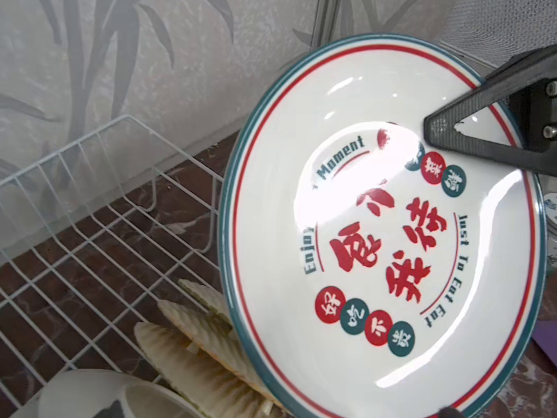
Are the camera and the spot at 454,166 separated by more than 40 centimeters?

Nope

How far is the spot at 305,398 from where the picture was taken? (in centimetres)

16.5 centimeters

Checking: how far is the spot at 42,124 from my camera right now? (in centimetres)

44.6 centimeters

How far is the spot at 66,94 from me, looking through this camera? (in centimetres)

45.1 centimeters

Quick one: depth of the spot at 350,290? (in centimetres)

19.2 centimeters

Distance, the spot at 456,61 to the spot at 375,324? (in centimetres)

14.9 centimeters

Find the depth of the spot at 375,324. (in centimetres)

19.4 centimeters

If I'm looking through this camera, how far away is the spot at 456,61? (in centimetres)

20.9 centimeters

